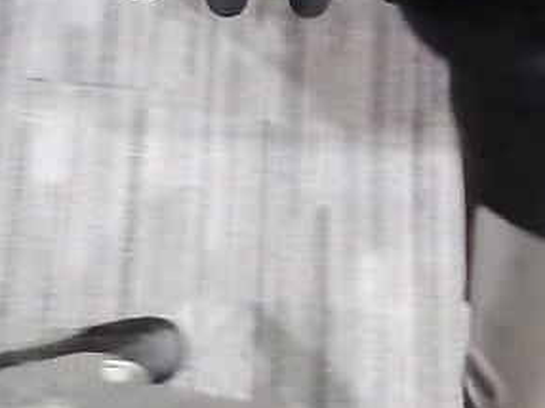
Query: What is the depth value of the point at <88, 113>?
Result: I'd say 60.4 cm.
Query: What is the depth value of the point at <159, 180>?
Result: I'd say 61.5 cm.
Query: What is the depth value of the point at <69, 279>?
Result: I'd say 60.1 cm.
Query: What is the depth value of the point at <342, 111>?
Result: I'd say 64.8 cm.
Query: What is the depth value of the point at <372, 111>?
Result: I'd say 65.5 cm.
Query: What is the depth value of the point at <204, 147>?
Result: I'd say 62.3 cm.
